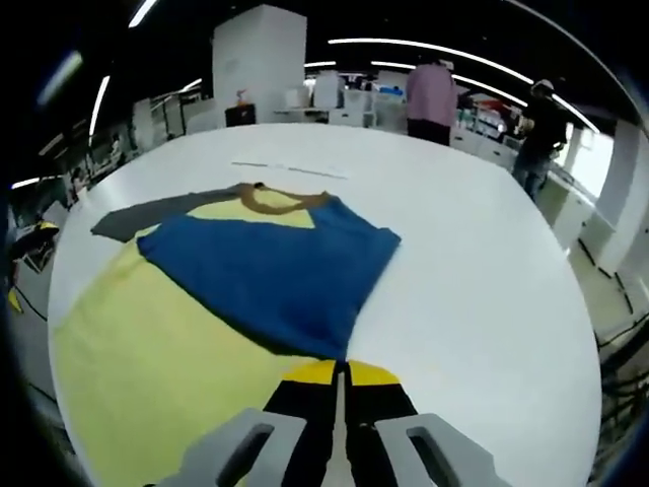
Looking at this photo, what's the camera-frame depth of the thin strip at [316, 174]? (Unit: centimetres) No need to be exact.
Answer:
about 35 cm
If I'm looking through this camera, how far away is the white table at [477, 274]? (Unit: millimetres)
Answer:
about 185 mm
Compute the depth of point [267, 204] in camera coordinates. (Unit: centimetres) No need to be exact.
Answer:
about 26 cm
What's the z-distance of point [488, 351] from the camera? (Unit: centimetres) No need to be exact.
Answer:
about 13 cm
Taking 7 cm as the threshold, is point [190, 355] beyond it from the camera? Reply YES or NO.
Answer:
YES
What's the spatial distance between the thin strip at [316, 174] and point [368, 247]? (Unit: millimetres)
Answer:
about 219 mm
